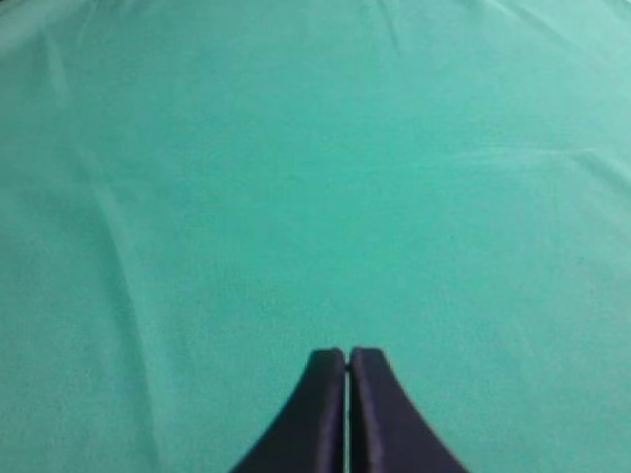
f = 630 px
[INFO] pixel x=595, y=273 observed depth: 317 mm
[INFO] pixel x=366, y=86/pixel x=565, y=316 closer to camera: pixel x=565, y=316
[INFO] depth reading for pixel x=423, y=142: 404 mm
[INFO] pixel x=198, y=273 depth value: 335 mm
[INFO] pixel x=604, y=80 depth estimate: 449 mm
[INFO] dist pixel x=423, y=142 to pixel x=565, y=316: 154 mm
[INFO] dist pixel x=595, y=273 to pixel x=198, y=273: 206 mm
[INFO] estimated depth of pixel x=476, y=286: 315 mm
